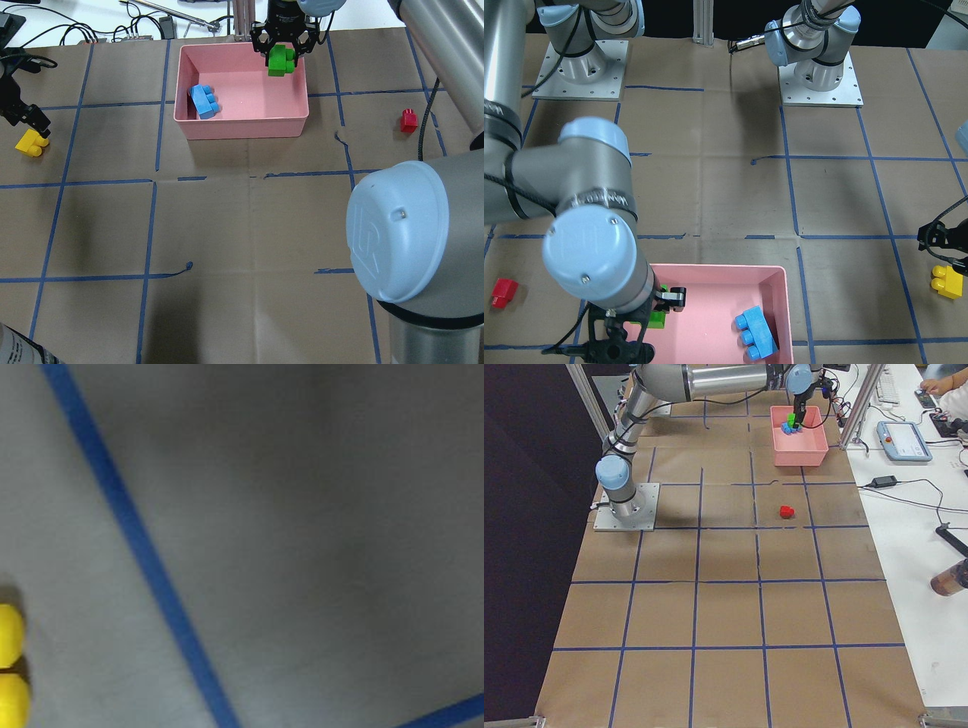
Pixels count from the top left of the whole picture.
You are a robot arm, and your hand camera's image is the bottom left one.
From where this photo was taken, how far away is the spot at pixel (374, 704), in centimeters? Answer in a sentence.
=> The spot at pixel (374, 704) sits 30 cm from the camera.
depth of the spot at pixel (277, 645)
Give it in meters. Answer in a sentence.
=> From where the picture was taken, the spot at pixel (277, 645) is about 0.29 m away.
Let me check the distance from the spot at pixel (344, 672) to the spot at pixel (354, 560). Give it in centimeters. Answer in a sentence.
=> A string stretched from the spot at pixel (344, 672) to the spot at pixel (354, 560) would measure 5 cm.
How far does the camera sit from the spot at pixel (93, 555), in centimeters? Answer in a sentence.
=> The spot at pixel (93, 555) has a depth from the camera of 28 cm.
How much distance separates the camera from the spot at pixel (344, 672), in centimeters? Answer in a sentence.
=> The camera sees the spot at pixel (344, 672) at a depth of 30 cm.
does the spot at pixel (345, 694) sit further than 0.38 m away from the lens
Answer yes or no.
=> no
